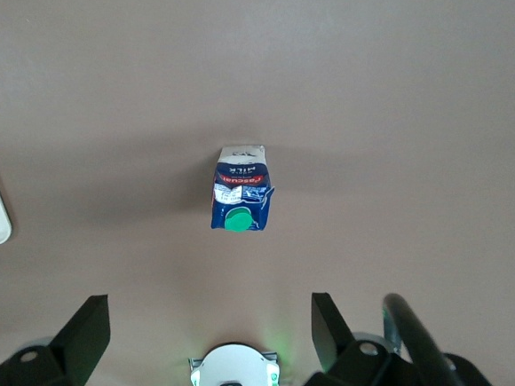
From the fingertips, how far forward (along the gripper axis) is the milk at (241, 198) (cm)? 25.0 centimeters
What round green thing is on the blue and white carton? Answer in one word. cap
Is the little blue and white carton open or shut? shut
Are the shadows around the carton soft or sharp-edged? soft and blurry
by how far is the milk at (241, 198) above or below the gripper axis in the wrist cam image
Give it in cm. up by 0.2 centimeters
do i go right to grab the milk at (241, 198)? yes
